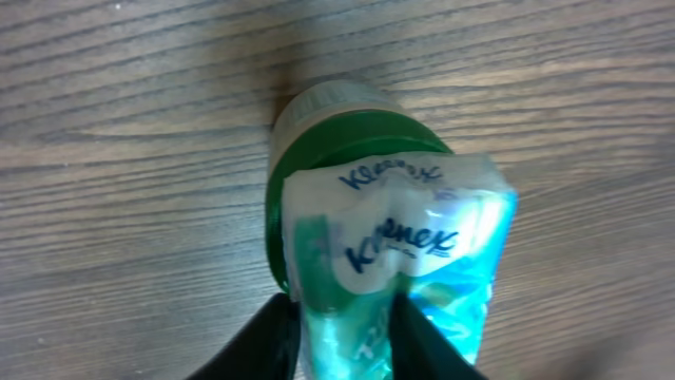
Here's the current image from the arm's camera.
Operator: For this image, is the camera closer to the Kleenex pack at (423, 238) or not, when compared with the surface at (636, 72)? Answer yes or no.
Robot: yes
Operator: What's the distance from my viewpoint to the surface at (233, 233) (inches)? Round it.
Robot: about 7 inches
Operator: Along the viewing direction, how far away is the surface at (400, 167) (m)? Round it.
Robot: about 0.08 metres
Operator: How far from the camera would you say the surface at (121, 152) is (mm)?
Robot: about 160 millimetres
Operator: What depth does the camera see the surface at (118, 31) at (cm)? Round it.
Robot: about 14 centimetres
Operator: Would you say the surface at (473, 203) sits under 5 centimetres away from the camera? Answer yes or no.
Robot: no
